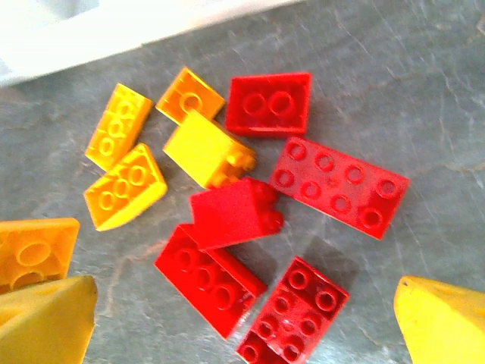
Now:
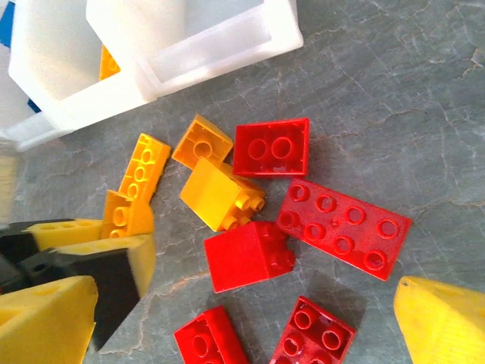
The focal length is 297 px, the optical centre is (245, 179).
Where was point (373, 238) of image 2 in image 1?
[372, 197]
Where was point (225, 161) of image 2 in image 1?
[214, 119]
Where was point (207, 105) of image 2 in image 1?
[195, 58]
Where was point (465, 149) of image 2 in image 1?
[463, 116]
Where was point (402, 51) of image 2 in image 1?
[408, 14]
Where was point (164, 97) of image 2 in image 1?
[147, 47]
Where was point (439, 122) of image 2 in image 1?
[439, 88]
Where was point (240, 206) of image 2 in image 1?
[233, 162]
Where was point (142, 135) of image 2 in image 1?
[118, 86]
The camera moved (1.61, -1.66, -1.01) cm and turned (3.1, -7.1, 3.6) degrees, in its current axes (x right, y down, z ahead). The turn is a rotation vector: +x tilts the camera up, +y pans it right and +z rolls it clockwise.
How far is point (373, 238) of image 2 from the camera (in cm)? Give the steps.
Match in image 1: (372, 197)
Lens distortion: small
Corrected for the turn = (372, 197) rotated by (-3.1, 7.1, -3.6) degrees = (420, 205)
Shift in x = 420 - 373 = 47 px
Pixels from centre = 420 - 245 = 175 px
Depth = (focal length · move right - pixels from centre · move ahead) / shift = (297 · 1.61 - 175 · (-1.01)) / 47 = (478.17 - (-176.75)) / 47 = 654.92 / 47 = 13.9 cm
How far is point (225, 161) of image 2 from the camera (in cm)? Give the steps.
Match in image 1: (214, 119)
Lens distortion: small
Corrected for the turn = (214, 119) rotated by (-3.1, 7.1, -3.6) degrees = (248, 137)
Shift in y = 137 - 161 = -24 px
Pixels from centre = 137 - 179 = -42 px
Depth = (focal length · move down - pixels from centre · move ahead) / shift = (297 · (-1.66) - (-42) · (-1.01)) / (-24) = (-493.02 - 42.42) / (-24) = -535.44 / (-24) = 22.3 cm
